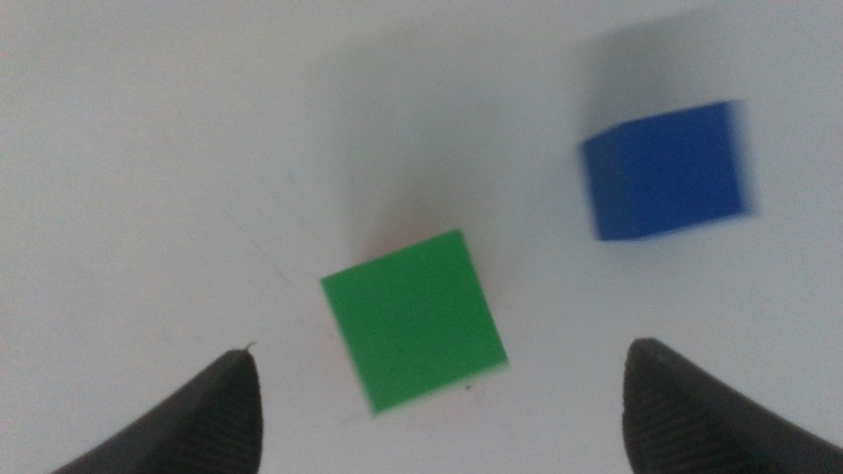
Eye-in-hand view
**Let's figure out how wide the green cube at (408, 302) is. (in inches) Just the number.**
1.9

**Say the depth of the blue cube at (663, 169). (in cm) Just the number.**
25.2

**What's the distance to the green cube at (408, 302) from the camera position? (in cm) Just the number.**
20.3

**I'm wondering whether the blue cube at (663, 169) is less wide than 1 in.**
no

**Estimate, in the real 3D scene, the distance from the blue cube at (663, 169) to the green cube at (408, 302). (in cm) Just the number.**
12.8

